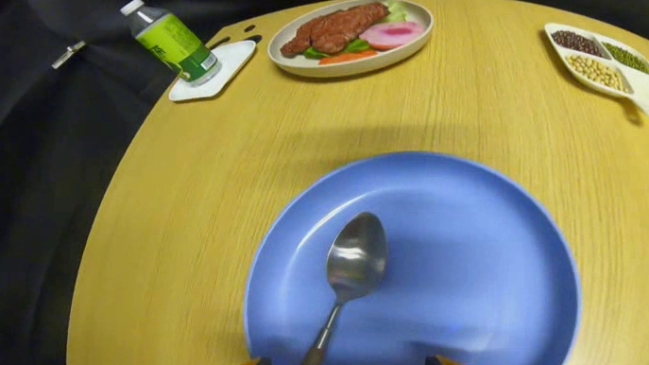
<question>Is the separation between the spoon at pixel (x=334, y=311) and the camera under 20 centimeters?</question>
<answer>Yep</answer>
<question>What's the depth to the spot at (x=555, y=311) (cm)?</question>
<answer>Estimated at 12.3 centimeters.</answer>
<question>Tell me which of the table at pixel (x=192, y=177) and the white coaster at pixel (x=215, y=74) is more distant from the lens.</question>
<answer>the white coaster</answer>
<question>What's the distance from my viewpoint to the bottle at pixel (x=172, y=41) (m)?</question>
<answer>I'd estimate 0.351 meters.</answer>
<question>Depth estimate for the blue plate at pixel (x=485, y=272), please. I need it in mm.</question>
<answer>That's 157 millimeters.</answer>
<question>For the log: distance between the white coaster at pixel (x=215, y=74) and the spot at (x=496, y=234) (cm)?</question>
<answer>Best guess: 44.3 centimeters.</answer>
